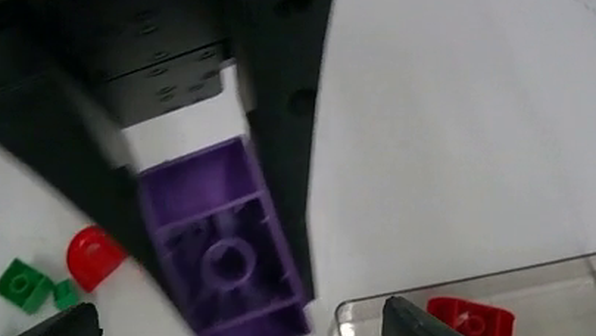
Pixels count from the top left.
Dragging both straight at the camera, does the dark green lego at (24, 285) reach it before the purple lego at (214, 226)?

no

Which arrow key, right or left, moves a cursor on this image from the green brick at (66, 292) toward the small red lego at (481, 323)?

right

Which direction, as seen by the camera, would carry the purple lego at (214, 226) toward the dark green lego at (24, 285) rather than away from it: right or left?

left

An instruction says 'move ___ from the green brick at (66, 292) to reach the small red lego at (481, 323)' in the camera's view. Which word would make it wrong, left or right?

left

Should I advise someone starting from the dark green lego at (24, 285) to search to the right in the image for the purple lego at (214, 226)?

yes

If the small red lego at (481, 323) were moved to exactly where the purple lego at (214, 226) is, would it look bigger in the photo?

yes

